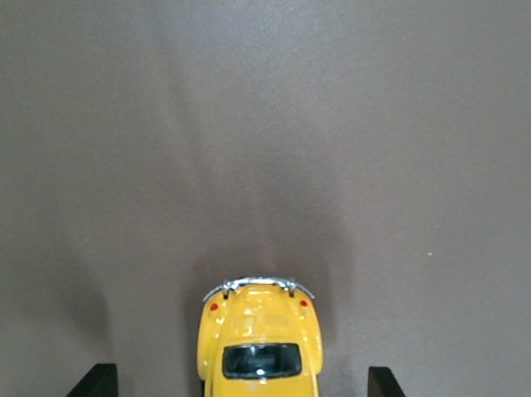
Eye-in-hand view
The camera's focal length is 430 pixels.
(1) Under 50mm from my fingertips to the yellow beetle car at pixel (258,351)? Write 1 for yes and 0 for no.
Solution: 1
